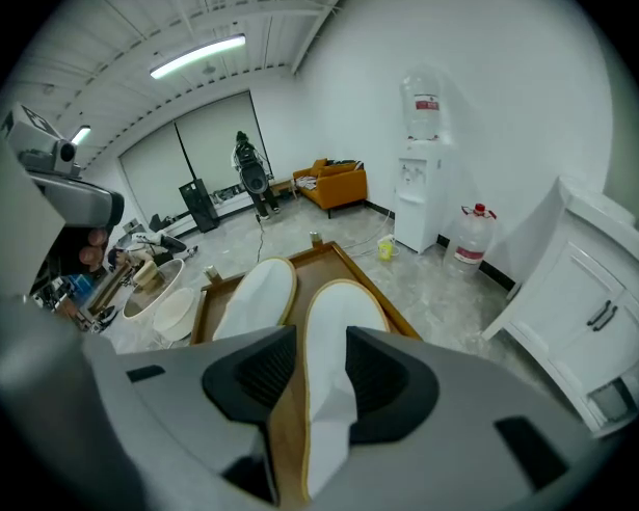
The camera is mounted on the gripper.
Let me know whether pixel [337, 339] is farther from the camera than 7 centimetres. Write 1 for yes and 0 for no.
1
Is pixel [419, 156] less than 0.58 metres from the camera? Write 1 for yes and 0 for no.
0
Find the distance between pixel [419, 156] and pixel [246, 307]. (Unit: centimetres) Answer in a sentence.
The segment joining pixel [419, 156] and pixel [246, 307] has a length of 119.9 centimetres.
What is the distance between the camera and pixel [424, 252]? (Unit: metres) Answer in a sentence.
In camera coordinates, pixel [424, 252] has a depth of 1.188 metres.
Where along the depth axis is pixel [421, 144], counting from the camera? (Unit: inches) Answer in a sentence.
From where the picture was taken, pixel [421, 144] is about 30.4 inches away.
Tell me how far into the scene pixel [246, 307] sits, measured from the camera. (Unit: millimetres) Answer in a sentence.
Seen from the camera, pixel [246, 307] lies at a depth of 204 millimetres.
